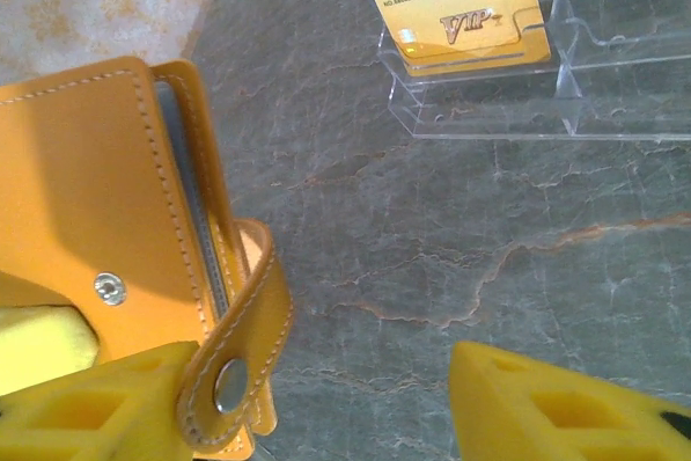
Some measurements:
Which side of the gold card located at 460,17 do I nudge, left or right, so it ends up farther from the middle of the image? Answer in JSON. -> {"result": "left"}
To get the gold card located at 460,17 closer to the gripper, should someone slide it right or left in the camera image? Answer in JSON. -> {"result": "left"}
If someone wrongly assumed the grey-blue sleeves located at 196,209 and the gold card located at 460,17 were equally far from the camera, would they underestimate or overestimate how big the grey-blue sleeves located at 196,209 is compared with the gold card located at 460,17? Answer in JSON. -> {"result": "overestimate"}
